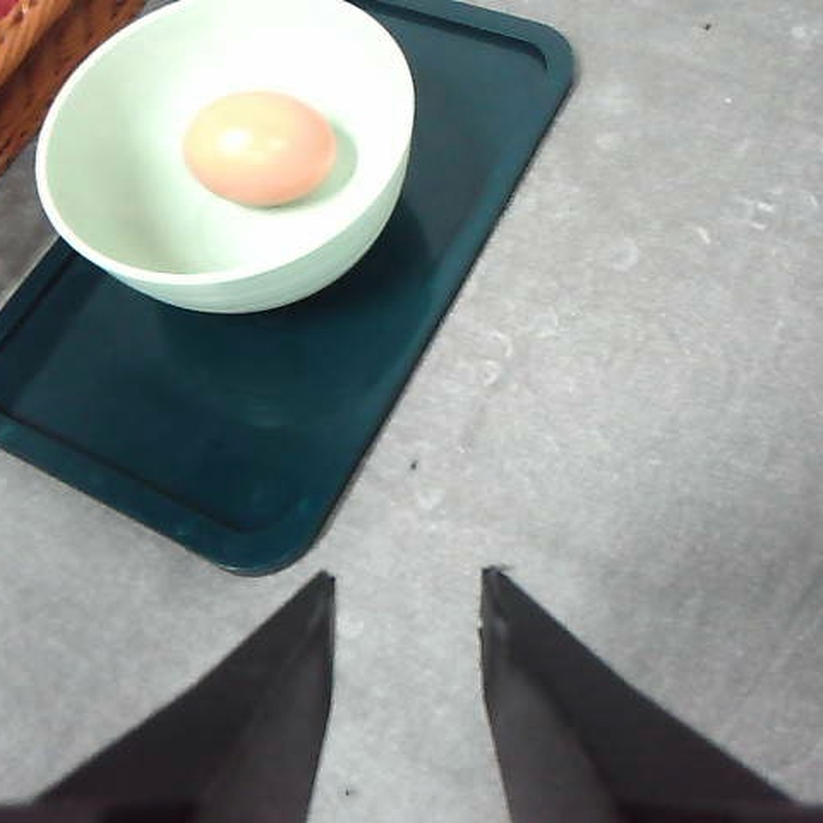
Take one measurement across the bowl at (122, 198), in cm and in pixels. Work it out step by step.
True span ~ 12.4 cm
Opposite edges: (38, 156), (407, 156)
Span in the image = 407 - 38 = 369 px
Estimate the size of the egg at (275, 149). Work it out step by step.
True span ~ 5.8 cm
Opposite edges: (184, 149), (335, 149)
Span in the image = 335 - 184 = 151 px
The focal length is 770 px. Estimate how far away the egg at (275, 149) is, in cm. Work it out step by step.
Distance = focal length * true span / span in the image = 770 * 5.8 / 151 = 29.6 cm
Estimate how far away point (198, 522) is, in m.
0.268
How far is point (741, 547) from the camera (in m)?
0.255
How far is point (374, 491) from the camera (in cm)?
27.6
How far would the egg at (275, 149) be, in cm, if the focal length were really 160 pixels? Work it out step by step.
Distance = focal length * true span / span in the image = 160 * 5.8 / 151 = 6.1 cm
